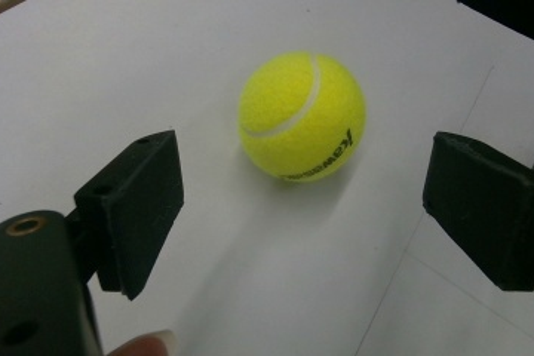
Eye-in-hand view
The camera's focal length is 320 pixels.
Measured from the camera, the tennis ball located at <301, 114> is 14cm away.
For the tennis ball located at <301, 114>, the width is 6cm.
